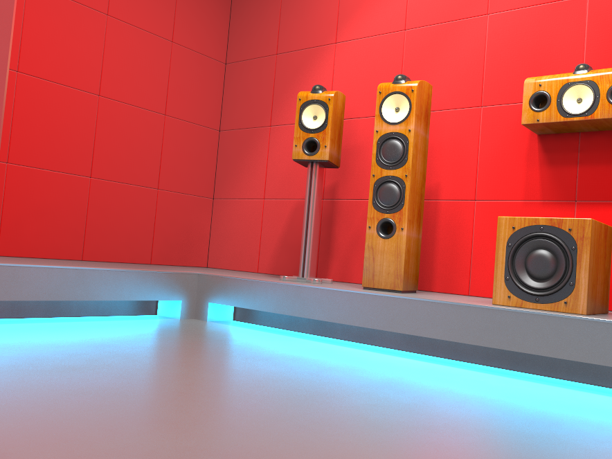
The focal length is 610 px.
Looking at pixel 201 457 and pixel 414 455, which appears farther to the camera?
pixel 414 455

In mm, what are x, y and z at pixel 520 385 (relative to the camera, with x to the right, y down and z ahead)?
(741, 537, 2118)

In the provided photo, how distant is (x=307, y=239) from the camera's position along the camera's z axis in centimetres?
324

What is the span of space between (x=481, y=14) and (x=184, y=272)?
6.89 ft

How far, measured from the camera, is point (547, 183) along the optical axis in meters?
2.99

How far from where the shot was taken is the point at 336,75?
386cm

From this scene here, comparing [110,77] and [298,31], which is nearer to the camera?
[110,77]

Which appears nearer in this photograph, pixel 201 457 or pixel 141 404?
pixel 201 457

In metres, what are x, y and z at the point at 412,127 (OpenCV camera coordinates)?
(0.50, -0.48, 2.88)

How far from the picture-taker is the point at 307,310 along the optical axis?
112 inches

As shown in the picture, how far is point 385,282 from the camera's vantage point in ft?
9.45

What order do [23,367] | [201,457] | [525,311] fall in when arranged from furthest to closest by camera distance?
1. [525,311]
2. [23,367]
3. [201,457]

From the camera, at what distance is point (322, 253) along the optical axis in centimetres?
381

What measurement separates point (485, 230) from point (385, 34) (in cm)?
135

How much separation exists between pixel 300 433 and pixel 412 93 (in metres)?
1.98

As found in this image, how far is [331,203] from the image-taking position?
3796 mm

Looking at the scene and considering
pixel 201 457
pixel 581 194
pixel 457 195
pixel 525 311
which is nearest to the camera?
pixel 201 457

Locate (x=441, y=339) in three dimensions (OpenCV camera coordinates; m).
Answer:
(0.53, 0.43, 2.42)

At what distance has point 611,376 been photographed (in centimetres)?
221

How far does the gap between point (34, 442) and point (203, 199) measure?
334cm

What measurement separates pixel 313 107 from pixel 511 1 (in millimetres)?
1166

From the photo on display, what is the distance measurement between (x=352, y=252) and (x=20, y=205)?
1.88 metres

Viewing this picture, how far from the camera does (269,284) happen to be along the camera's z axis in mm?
3001
